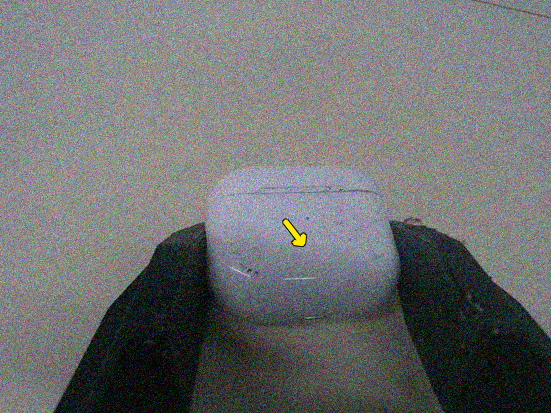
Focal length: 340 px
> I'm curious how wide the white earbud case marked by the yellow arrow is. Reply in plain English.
Side to side, the width of the white earbud case marked by the yellow arrow is about 4.7 centimetres.
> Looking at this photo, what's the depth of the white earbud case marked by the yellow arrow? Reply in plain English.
The camera sees the white earbud case marked by the yellow arrow at a depth of 8.1 centimetres.
